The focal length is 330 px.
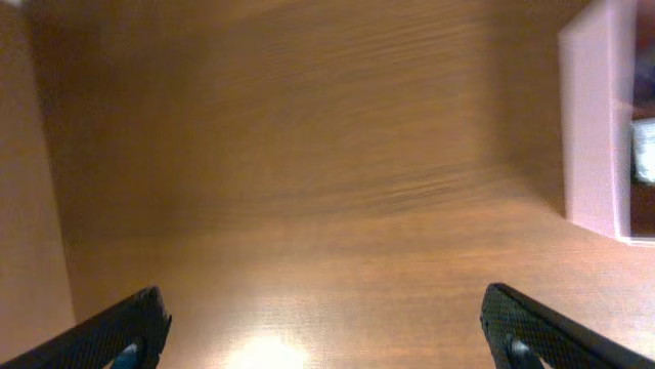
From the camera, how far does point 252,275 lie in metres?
0.454

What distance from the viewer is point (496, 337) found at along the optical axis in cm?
8.9

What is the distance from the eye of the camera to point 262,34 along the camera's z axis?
42.6 cm

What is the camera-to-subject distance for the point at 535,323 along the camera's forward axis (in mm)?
72

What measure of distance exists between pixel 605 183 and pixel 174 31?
529 millimetres

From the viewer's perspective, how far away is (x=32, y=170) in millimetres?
533

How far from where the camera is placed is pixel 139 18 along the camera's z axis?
0.480 m

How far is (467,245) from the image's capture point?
14.66 inches

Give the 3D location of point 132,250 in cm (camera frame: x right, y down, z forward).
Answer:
(-30.5, 10.1, 51.1)

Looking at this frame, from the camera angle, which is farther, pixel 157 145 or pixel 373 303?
pixel 157 145

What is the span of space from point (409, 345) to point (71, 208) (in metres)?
0.565

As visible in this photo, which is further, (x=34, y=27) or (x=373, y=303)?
(x=34, y=27)

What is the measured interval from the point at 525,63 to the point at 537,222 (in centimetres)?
16.9

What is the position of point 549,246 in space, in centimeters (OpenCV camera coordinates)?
(23.3, 6.5, 34.9)

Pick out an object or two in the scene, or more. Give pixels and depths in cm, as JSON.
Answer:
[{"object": "container", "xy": [593, 122], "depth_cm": 27.9}]

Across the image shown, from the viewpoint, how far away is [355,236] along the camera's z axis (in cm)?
40.9

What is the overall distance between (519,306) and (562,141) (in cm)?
33.4

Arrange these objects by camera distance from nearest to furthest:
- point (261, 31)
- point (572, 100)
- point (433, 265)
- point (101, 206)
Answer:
1. point (572, 100)
2. point (433, 265)
3. point (261, 31)
4. point (101, 206)
